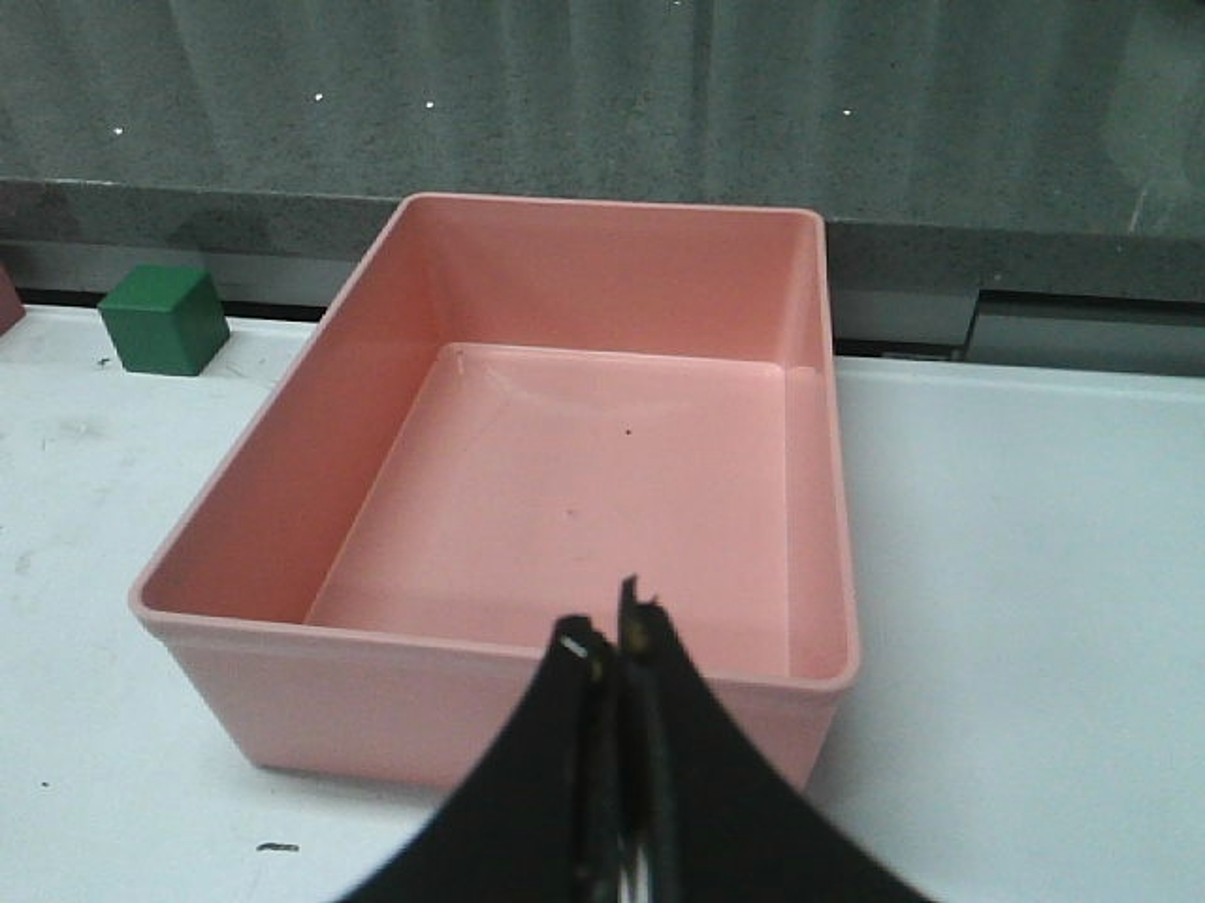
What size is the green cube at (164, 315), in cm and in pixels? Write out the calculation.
True size ≈ 6.6 cm
Edges: (161, 374), (167, 268)
Size in the image = √((167 − 161)² + (374 − 268)²) = 106 px
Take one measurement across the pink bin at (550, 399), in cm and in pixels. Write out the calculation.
True size ≈ 24.1 cm
Edges: (204, 490), (840, 490)
Size in the image = 840 − 204 = 636 px
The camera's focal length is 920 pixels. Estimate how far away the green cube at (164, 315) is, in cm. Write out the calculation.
Depth = focal length × true size / size in the image = 920 × 6.6 / 106 = 57.3 cm
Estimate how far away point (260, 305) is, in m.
0.636
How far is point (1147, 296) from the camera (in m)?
0.527
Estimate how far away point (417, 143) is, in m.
0.620
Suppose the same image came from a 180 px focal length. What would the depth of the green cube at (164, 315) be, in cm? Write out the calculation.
Depth = focal length × true size / size in the image = 180 × 6.6 / 106 = 11.2 cm
